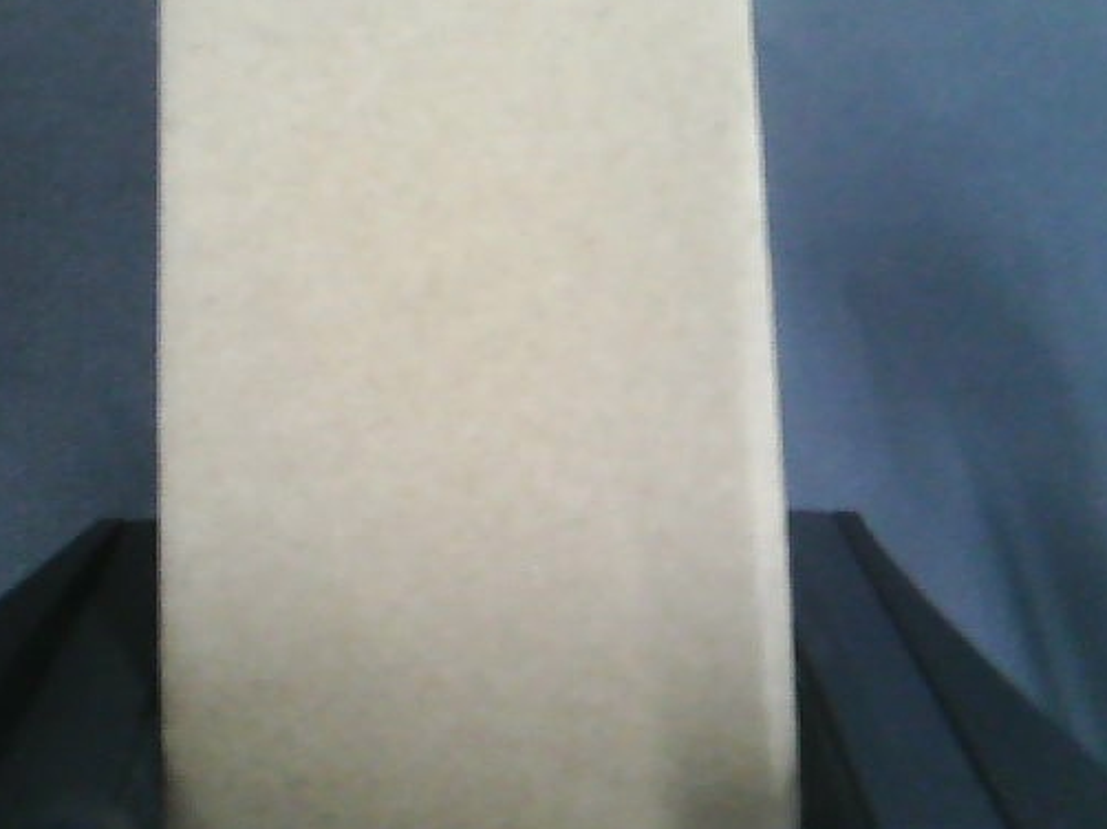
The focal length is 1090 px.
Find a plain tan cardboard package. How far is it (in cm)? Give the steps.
Position in the image: (477, 598)
Endpoints: (164, 324), (768, 324)
Apparent size = 768 - 164 = 604 px
Physical size: about 4.4 cm
Distance = focal length * physical size / apparent size = 1090 * 4.4 / 604 = 7.9 cm
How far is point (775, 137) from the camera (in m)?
0.469
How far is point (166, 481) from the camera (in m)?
0.080
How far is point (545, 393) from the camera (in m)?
0.079
